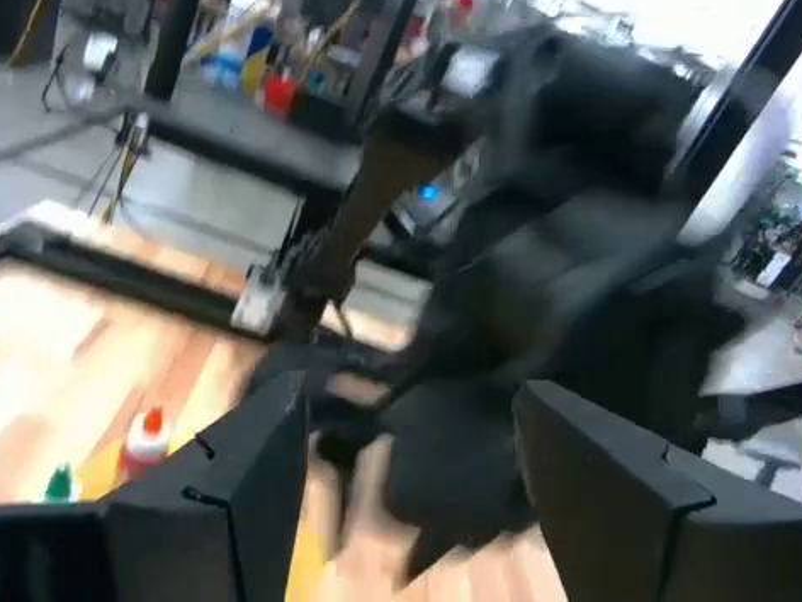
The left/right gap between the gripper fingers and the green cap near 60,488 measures 194 mm to the left.
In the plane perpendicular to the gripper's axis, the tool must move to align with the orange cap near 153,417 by 165 mm to the left and 157 mm down.
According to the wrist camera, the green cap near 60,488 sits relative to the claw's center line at 160 mm down.
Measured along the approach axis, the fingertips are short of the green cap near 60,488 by 169 mm.
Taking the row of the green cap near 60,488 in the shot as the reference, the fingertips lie above it.
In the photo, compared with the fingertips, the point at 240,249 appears higher.
